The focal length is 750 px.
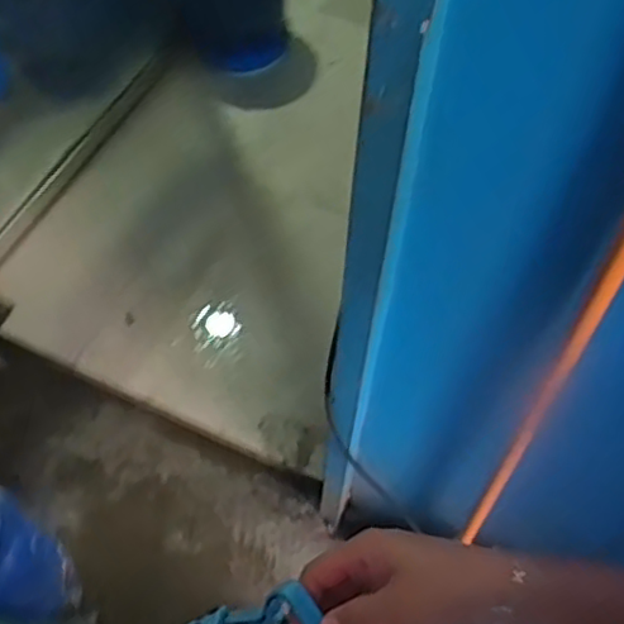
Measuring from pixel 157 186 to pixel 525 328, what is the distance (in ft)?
3.872

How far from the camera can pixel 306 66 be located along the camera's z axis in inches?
81.17

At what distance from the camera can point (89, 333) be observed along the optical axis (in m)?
1.600

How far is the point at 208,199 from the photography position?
1.798 meters

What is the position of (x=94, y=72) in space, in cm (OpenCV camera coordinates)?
(-56.3, -61.2, 196.6)

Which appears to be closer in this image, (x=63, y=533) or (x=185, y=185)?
(x=63, y=533)

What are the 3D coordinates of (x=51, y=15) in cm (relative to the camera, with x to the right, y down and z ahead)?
(-62.8, -70.6, 183.8)

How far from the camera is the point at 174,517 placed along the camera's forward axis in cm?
147.9

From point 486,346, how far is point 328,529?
2.431 feet

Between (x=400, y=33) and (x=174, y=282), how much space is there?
1.304 meters

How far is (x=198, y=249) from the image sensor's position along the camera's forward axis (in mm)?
1772

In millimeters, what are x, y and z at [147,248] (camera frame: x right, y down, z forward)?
(-377, -142, 1711)

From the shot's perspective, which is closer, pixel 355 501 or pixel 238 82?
pixel 355 501

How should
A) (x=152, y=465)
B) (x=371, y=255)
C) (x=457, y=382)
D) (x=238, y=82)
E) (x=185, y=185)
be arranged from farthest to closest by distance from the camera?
(x=238, y=82) → (x=185, y=185) → (x=152, y=465) → (x=457, y=382) → (x=371, y=255)

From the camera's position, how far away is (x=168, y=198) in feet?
5.787

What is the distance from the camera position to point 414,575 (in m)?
0.415

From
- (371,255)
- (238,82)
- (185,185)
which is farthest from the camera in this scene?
(238,82)

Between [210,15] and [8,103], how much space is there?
571 mm

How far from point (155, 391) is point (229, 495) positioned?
0.282 meters

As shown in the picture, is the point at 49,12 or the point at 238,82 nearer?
the point at 49,12

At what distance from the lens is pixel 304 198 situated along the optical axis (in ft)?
5.881

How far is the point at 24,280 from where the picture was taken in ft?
5.375

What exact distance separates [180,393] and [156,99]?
0.763 meters
